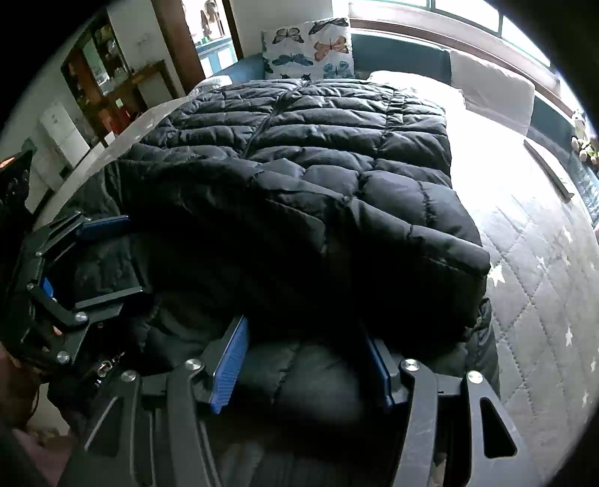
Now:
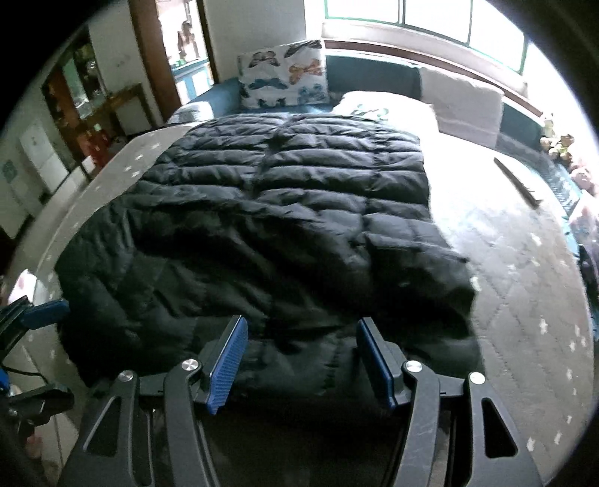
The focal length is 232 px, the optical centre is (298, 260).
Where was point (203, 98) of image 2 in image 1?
[225, 72]
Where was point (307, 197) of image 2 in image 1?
[304, 154]
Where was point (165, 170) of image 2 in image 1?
[164, 133]
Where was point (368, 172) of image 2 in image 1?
[378, 131]
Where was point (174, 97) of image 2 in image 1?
[198, 73]
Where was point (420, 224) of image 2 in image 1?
[435, 188]
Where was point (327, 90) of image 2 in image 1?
[353, 69]
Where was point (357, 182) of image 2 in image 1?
[364, 140]
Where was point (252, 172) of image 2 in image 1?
[251, 132]
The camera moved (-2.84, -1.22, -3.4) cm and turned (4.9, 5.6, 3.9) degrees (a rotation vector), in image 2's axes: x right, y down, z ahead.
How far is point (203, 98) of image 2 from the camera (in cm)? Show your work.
Same point in image 1: (225, 72)
Lens distortion: too large to triangulate
Estimated depth ≈ 99.9 cm
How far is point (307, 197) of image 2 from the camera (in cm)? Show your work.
Same point in image 1: (304, 154)
Lens distortion: too large to triangulate
Estimated depth ≈ 22.5 cm
